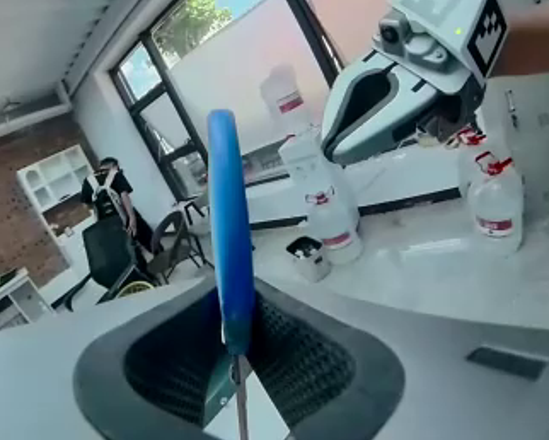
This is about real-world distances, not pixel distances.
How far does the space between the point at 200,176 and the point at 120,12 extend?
8.504 feet

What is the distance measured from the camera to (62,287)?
353.0 centimetres

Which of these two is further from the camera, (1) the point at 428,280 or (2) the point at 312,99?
(2) the point at 312,99

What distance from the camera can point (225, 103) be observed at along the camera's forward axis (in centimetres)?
289.8

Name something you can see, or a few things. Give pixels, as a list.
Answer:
- blue handle (225, 214)

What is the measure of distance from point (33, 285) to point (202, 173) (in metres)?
3.055

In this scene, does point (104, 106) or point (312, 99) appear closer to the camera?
point (312, 99)

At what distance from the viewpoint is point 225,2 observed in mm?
2105

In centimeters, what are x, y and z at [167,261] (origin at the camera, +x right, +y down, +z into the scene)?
(-102.9, 44.5, 245.4)

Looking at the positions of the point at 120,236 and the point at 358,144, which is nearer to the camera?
the point at 358,144

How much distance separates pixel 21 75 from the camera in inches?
84.90

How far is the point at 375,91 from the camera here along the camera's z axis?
22.5cm

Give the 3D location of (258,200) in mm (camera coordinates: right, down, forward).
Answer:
(-192, -232, 3127)

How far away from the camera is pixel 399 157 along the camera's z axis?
225.0 centimetres

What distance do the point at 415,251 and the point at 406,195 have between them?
24.32 inches

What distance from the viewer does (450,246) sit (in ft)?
5.863

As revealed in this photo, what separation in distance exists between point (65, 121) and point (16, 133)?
3.123ft

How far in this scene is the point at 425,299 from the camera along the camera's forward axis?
1583 mm
